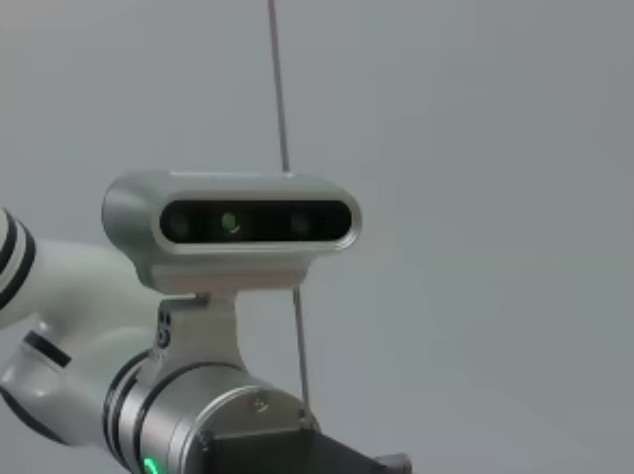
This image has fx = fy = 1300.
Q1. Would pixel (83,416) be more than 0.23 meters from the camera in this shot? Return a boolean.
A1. true

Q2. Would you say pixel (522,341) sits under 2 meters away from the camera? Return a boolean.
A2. true

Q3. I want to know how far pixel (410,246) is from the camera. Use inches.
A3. 36 inches

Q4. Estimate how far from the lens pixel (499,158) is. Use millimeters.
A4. 931 millimeters

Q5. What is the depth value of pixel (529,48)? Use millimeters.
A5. 931 millimeters

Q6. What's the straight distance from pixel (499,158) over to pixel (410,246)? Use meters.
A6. 0.09 meters

